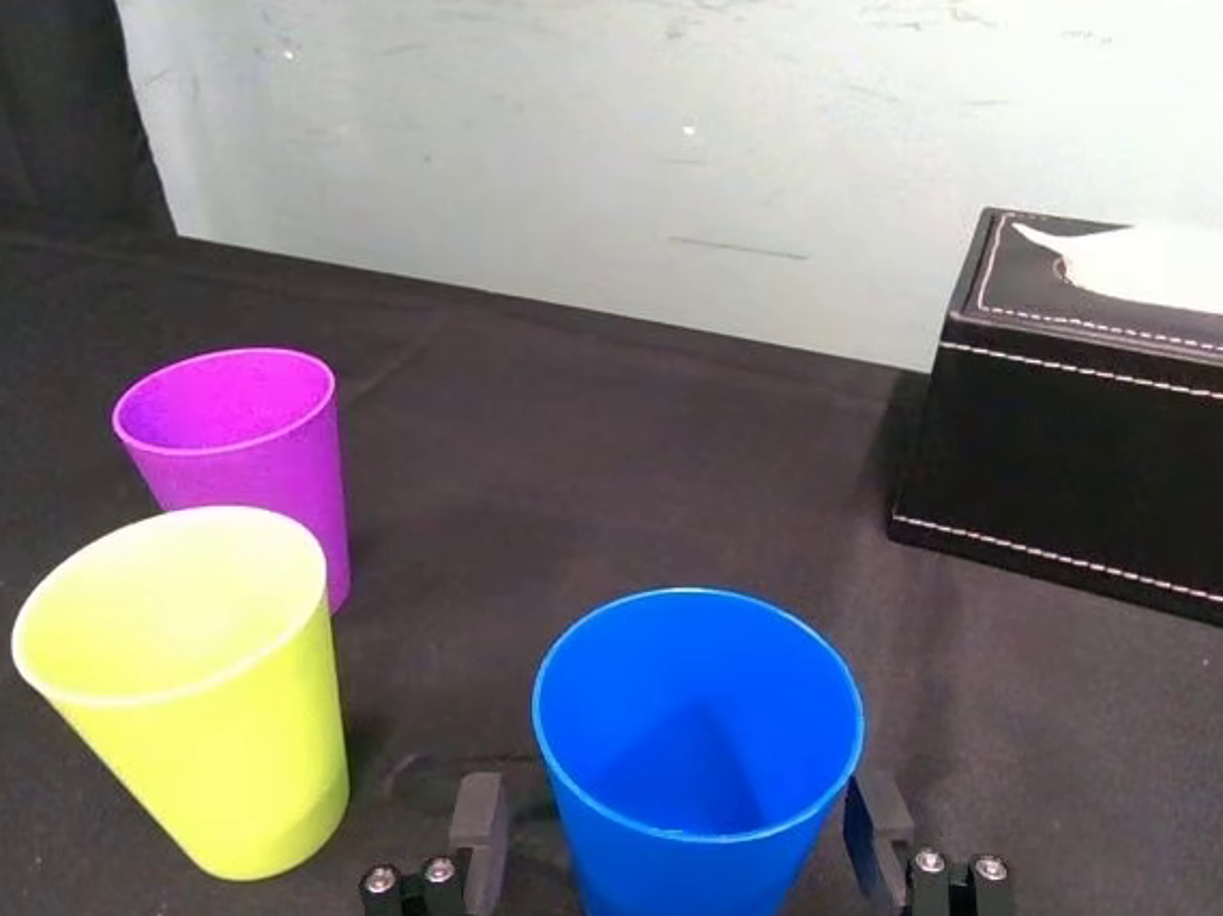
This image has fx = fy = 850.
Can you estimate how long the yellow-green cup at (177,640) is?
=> Approximately 9.0 cm.
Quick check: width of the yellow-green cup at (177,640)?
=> Approximately 6.0 cm.
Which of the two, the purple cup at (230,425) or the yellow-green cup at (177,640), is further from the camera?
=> The purple cup.
